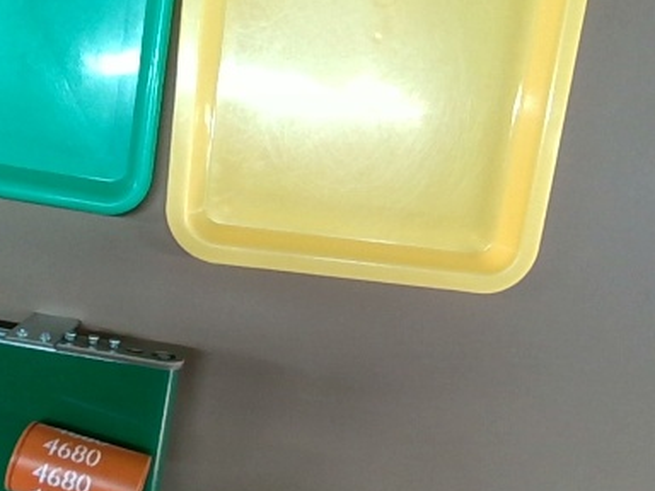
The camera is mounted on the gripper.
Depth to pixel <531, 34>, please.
That's 48.1cm.

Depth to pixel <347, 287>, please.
That's 49.6cm.

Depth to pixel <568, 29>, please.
That's 46.0cm.

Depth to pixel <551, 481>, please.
That's 53.2cm.

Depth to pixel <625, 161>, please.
That's 50.2cm.

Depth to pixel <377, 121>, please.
That's 48.3cm.

